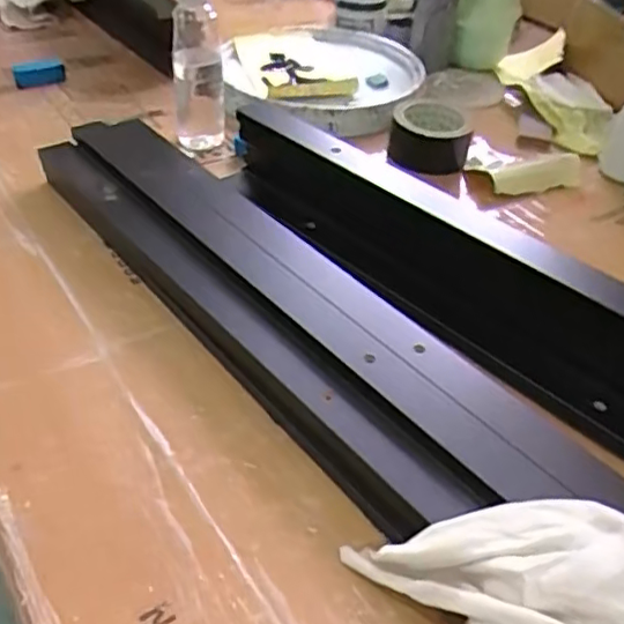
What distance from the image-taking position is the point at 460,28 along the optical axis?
89.2 centimetres

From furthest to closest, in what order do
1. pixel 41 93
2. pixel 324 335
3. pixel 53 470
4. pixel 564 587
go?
pixel 41 93, pixel 324 335, pixel 53 470, pixel 564 587

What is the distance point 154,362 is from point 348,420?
0.17 metres

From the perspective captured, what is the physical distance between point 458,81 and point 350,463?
2.108 ft

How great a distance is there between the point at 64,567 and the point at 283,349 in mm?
208

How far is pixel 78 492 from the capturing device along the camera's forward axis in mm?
437

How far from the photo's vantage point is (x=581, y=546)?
1.133ft

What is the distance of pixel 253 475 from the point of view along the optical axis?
0.46 m

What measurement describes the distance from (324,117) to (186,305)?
350 mm

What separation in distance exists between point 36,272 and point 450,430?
39.1cm

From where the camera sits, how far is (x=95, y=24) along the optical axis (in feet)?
2.77

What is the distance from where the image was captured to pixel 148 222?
592 millimetres

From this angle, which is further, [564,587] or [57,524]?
[57,524]

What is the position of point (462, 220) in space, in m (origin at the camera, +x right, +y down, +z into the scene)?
(0.142, -0.087, 0.627)

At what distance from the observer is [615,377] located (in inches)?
21.92

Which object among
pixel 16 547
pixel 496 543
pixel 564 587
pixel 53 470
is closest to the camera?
pixel 564 587

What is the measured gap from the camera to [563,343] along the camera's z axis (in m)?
0.57

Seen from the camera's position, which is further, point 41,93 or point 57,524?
point 41,93

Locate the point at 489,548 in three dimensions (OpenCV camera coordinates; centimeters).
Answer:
(9.7, 12.9, 36.2)

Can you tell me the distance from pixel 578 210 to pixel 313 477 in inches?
19.58

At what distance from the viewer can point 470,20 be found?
35.03 inches

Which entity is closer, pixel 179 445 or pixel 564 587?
pixel 564 587

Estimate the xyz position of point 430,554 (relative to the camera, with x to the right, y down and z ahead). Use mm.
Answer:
(67, 138, 378)
